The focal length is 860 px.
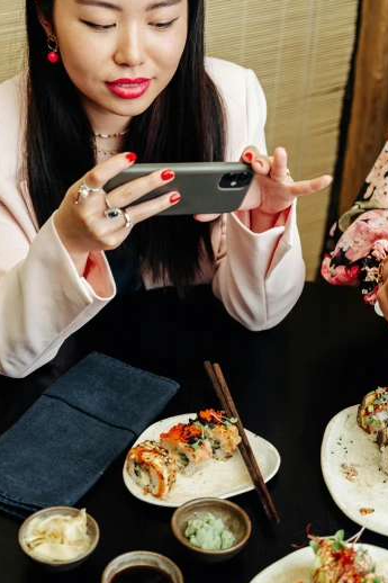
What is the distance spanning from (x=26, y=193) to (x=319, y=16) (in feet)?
4.65

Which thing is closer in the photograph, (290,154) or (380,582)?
(380,582)

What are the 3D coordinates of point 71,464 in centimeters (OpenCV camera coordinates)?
(-21, 29, 147)

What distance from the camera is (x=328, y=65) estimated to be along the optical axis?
2957 mm

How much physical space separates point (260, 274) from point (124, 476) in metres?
0.57

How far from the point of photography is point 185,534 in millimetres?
1284

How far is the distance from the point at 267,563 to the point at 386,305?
626 millimetres

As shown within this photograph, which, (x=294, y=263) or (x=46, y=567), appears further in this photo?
(x=294, y=263)

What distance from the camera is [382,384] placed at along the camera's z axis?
1.70 meters

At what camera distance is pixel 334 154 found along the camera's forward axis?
3124 mm

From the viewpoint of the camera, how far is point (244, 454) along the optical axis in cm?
144

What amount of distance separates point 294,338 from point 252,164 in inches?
18.0

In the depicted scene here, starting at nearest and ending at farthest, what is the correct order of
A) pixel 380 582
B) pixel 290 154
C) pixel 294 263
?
pixel 380 582 → pixel 294 263 → pixel 290 154

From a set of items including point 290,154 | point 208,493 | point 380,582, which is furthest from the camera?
point 290,154

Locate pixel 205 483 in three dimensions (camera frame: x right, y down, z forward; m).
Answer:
(0.02, 0.32, 1.44)

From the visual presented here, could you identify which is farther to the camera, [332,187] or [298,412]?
[332,187]

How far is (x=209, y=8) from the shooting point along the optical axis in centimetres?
266

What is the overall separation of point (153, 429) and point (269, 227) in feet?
1.73

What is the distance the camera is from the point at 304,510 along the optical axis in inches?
54.7

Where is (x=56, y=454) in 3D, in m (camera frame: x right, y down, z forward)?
(-0.24, 0.28, 1.49)

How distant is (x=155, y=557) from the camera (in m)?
1.22

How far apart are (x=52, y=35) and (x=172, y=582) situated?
3.79 feet

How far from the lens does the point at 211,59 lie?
2.15 metres
